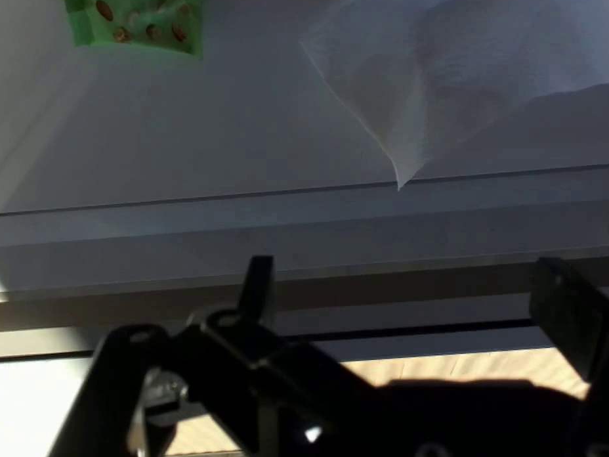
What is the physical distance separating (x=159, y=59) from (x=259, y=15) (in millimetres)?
92

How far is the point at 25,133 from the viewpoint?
44.8 cm

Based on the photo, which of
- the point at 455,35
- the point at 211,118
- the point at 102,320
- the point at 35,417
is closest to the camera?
the point at 455,35

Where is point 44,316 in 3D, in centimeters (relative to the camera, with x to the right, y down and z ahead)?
(-30.0, 10.2, 56.2)

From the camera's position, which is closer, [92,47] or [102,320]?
[92,47]

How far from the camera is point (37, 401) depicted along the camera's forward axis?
66.0 centimetres

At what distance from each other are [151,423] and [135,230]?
748 millimetres

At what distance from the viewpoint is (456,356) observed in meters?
0.574

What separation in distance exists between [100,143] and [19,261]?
497 millimetres

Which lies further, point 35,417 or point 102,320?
point 35,417

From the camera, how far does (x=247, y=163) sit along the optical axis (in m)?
0.474

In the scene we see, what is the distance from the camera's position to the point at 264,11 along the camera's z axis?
14.76 inches

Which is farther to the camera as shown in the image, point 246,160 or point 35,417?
point 35,417

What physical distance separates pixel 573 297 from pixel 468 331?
1.513 ft

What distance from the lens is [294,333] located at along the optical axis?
57.4cm

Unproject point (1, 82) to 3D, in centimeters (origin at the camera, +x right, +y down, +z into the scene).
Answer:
(-25.7, -12.4, 41.3)

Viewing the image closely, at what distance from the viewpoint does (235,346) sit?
0.350 feet

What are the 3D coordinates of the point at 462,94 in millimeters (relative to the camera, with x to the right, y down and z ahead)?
(139, -117, 421)

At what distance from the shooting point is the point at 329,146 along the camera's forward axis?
0.460 m

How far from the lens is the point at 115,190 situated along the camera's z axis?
0.498 meters

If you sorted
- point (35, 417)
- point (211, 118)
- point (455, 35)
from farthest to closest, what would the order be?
point (35, 417) → point (211, 118) → point (455, 35)

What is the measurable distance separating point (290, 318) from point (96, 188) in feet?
0.821

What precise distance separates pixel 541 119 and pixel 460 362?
0.299 meters
